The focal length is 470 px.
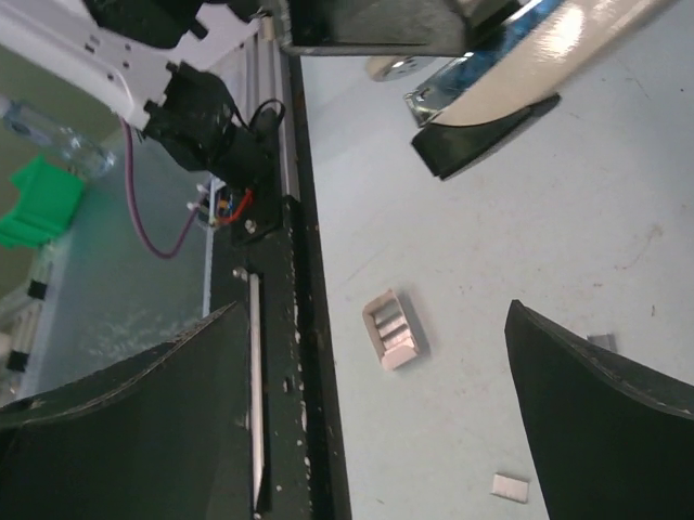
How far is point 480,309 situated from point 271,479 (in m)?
0.223

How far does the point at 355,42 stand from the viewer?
0.645 ft

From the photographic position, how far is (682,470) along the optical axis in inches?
2.37

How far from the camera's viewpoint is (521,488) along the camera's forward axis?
28.4 centimetres

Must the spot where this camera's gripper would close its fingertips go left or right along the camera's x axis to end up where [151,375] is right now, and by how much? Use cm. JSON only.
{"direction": "left", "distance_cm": 4.6}

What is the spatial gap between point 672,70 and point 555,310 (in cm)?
20.8

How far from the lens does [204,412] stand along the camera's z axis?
0.113 meters

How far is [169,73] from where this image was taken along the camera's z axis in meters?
0.465

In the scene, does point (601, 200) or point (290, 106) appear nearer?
point (601, 200)

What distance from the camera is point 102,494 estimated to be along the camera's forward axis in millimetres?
73

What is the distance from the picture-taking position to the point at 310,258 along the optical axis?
49.0 cm

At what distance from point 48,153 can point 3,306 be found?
0.882ft

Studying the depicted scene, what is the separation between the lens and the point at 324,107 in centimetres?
57.2

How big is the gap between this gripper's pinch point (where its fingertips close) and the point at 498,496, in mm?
213

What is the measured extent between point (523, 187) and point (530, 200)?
0.015 metres

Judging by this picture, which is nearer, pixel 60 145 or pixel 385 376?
pixel 385 376

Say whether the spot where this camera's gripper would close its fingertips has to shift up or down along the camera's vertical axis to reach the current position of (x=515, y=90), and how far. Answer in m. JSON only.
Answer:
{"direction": "up", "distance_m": 0.079}

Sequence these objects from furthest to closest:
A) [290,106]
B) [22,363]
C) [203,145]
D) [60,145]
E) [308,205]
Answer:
[60,145] > [22,363] > [290,106] > [308,205] > [203,145]

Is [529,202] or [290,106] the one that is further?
[290,106]

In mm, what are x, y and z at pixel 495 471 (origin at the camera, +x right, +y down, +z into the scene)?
(97, 138, 297)

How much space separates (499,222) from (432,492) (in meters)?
0.207

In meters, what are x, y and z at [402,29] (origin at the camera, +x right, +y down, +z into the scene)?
(0.022, -0.089, 0.179)

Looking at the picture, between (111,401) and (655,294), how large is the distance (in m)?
0.313

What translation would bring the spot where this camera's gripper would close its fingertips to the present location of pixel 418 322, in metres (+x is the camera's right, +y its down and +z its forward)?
(0.049, 0.033, 0.227)

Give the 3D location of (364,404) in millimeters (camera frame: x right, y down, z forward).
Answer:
(15, 116, 373)

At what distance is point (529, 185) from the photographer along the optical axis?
367 mm

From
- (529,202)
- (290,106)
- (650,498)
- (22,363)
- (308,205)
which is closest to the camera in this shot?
(650,498)
